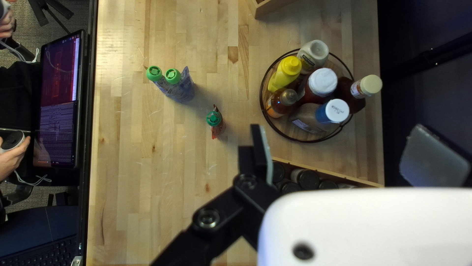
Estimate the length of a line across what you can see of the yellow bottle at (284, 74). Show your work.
True size ≈ 4.2 cm
Opposite edges: (276, 70), (293, 80)
Size in pixels = √((293 - 276)² + (80 - 70)²) = 20 px
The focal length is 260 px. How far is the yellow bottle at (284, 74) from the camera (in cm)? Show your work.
Distance = focal length × true size / size in pixels = 260 × 4.2 / 20 = 54.6 cm
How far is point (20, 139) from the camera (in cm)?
85.7
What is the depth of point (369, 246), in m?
0.07
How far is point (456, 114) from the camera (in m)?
0.66
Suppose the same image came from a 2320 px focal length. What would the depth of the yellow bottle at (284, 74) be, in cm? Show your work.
Distance = focal length × true size / size in pixels = 2320 × 4.2 / 20 = 487.2 cm
